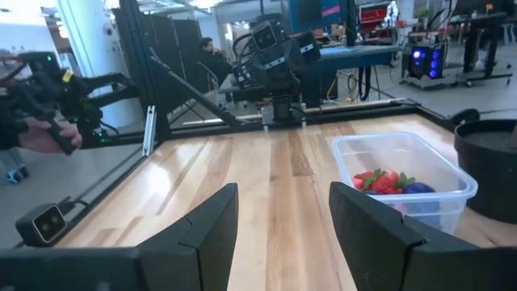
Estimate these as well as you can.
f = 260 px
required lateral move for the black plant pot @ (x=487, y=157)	right
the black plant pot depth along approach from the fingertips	7.0 inches
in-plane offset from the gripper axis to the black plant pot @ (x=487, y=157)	9.7 inches to the right and 2.3 inches down
